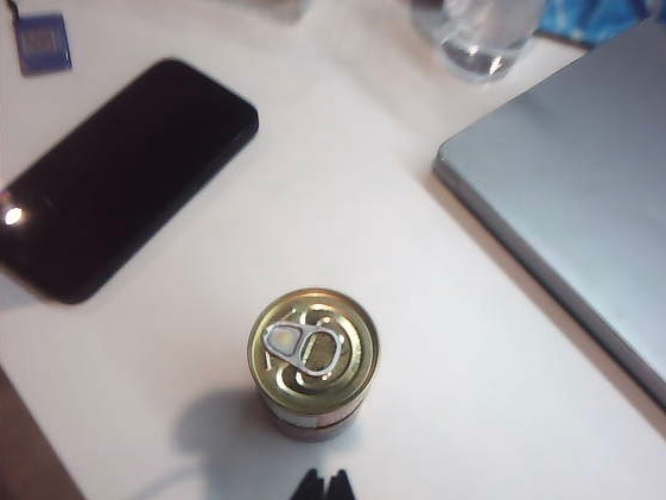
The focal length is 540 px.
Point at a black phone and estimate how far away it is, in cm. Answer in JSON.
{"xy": [83, 208], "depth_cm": 29.8}
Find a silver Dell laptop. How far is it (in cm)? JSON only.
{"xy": [608, 175], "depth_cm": 33.3}
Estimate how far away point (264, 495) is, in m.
0.258
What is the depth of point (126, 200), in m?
0.303
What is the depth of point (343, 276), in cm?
30.9
